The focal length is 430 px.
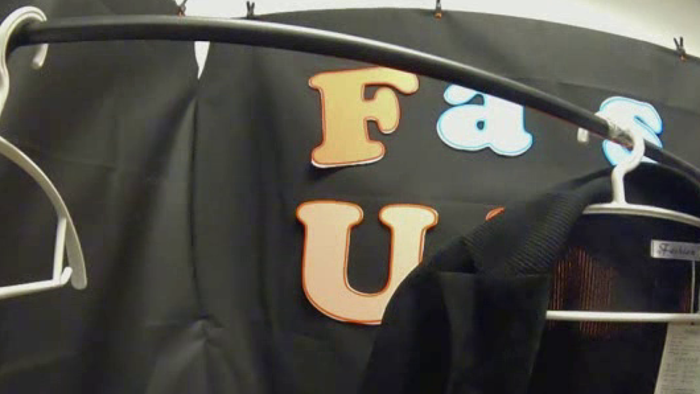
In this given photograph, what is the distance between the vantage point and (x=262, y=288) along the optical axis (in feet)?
3.239

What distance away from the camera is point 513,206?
12.83 inches

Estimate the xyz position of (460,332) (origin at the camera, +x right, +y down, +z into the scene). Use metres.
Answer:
(0.076, 0.101, 0.264)

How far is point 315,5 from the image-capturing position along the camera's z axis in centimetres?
124.1

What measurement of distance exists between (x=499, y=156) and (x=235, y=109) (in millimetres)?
696

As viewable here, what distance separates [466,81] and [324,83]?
87.2 centimetres

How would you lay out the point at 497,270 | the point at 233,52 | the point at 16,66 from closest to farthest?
the point at 497,270, the point at 16,66, the point at 233,52

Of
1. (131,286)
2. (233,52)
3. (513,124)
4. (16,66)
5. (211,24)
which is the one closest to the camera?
(211,24)

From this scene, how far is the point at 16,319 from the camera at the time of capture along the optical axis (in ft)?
1.539

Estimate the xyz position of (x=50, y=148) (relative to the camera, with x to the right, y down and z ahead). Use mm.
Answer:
(-509, -127, 599)

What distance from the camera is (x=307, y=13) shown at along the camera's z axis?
1215 millimetres

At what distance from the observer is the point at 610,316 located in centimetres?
26.1

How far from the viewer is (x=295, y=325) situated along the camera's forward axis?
92.8 cm

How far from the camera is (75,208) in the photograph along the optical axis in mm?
649

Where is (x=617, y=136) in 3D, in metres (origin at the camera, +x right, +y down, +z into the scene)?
(0.231, -0.073, 0.315)

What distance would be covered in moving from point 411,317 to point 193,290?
798 mm

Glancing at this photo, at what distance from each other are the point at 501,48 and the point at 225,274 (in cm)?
101.2

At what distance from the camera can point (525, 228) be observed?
0.976 ft

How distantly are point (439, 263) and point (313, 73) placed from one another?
94.7 cm

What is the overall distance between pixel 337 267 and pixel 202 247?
13.76 inches

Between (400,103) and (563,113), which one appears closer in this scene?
(563,113)

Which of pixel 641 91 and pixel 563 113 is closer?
pixel 563 113

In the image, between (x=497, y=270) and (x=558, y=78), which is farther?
(x=558, y=78)
